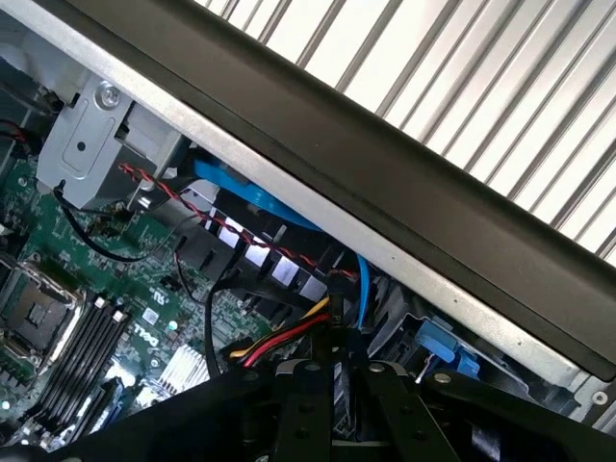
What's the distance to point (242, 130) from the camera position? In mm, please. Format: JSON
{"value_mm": 153}
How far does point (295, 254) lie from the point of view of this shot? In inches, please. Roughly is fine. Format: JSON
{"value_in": 8}
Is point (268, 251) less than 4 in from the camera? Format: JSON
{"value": false}
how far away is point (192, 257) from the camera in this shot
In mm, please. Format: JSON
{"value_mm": 244}
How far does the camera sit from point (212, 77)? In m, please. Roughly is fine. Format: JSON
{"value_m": 0.15}
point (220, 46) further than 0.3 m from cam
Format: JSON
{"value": false}
